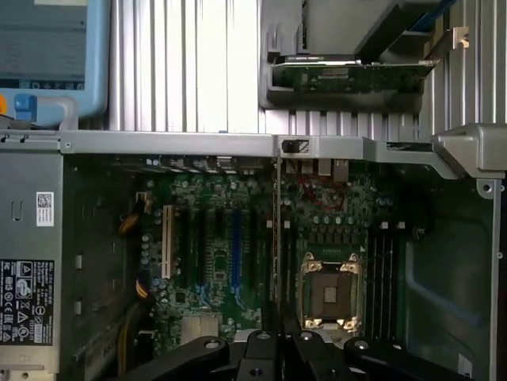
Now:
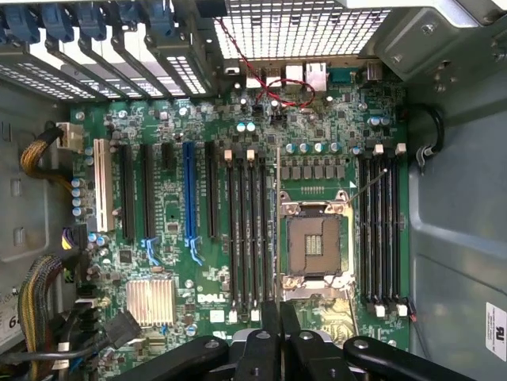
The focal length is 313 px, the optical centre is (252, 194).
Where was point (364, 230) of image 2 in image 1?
[370, 285]
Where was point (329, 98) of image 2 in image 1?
[348, 184]
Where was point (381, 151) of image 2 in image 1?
[386, 227]
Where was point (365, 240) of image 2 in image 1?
[370, 293]
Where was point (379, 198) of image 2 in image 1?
[382, 260]
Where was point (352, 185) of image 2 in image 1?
[362, 249]
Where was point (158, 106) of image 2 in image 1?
[214, 180]
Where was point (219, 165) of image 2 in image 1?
[260, 228]
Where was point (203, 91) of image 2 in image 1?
[252, 173]
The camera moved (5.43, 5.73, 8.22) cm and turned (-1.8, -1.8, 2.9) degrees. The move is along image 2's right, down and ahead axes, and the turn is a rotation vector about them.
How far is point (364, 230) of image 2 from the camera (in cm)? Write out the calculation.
In image 1: (370, 285)
Lens distortion: small
Without the rotation = (370, 285) rotated by (1.8, 1.8, -2.9) degrees = (385, 269)
Disparity in y = 269 - 230 = 39 px
Pixels from centre = 269 - 194 = 75 px
Depth = (focal length * move down - pixels from centre * move ahead) / disparity = (313 * 5.73 - 75 * 8.22) / 39 = (1793.49 - 616.5) / 39 = 1176.99 / 39 = 30.2 cm
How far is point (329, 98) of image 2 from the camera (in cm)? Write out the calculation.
In image 1: (348, 184)
Lens distortion: small
Without the rotation = (348, 184) rotated by (1.8, 1.8, -2.9) degrees = (358, 169)
Disparity in y = 169 - 98 = 71 px
Pixels from centre = 169 - 194 = -25 px
Depth = (focal length * move down - pixels from centre * move ahead) / disparity = (313 * 5.73 - (-25) * 8.22) / 71 = (1793.49 - (-205.5)) / 71 = 1998.99 / 71 = 28.2 cm
